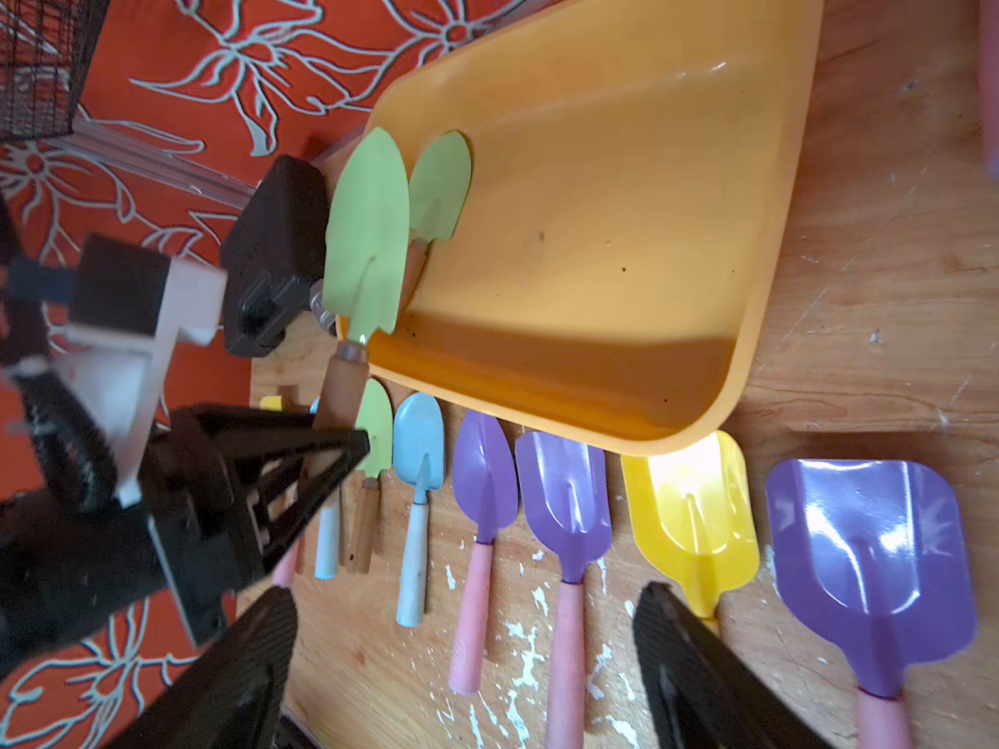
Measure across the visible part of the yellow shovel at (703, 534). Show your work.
Physical span ≈ 6.6 cm
Opposite edges: (638, 546), (753, 526)
Span in pixels = sqrt((753 - 638)^2 + (546 - 526)^2) = 117 px
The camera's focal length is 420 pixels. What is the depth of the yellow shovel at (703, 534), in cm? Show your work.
Distance = focal length * physical span / span in pixels = 420 * 6.6 / 117 = 23.7 cm
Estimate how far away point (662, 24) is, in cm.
27.0
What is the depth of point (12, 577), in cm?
15.3
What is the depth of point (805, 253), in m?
0.236
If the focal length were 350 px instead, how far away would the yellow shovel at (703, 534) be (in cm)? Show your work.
Distance = focal length * physical span / span in pixels = 350 * 6.6 / 117 = 19.7 cm
